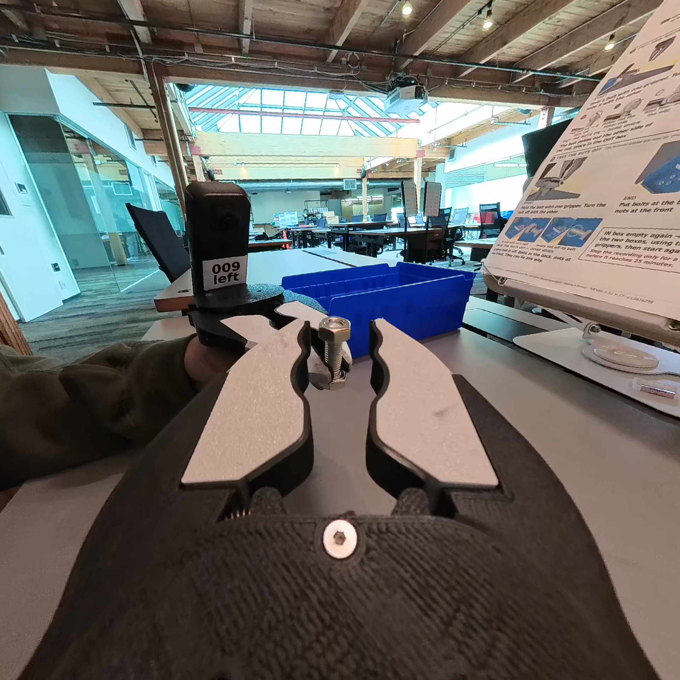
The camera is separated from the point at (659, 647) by 5.3 inches.
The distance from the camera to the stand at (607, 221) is 12.3 inches.
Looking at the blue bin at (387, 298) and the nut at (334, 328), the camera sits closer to the nut.
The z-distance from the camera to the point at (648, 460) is 9.2 inches.
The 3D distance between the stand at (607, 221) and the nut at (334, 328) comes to 14.2 inches.
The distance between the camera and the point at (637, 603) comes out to 5.9 inches.
